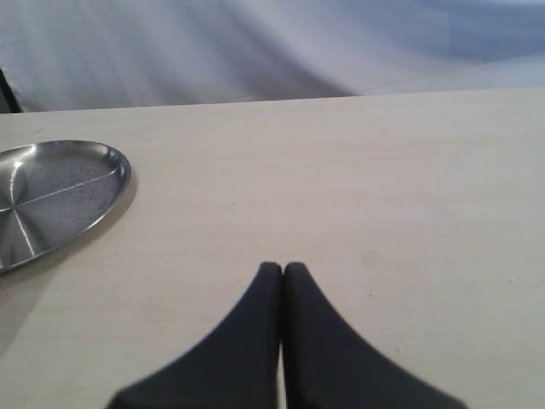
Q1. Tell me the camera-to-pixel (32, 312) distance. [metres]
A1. 0.334 meters

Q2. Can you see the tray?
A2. yes

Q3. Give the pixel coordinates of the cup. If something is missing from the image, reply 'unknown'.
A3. unknown

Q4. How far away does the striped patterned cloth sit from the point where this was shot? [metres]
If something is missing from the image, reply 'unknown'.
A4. unknown

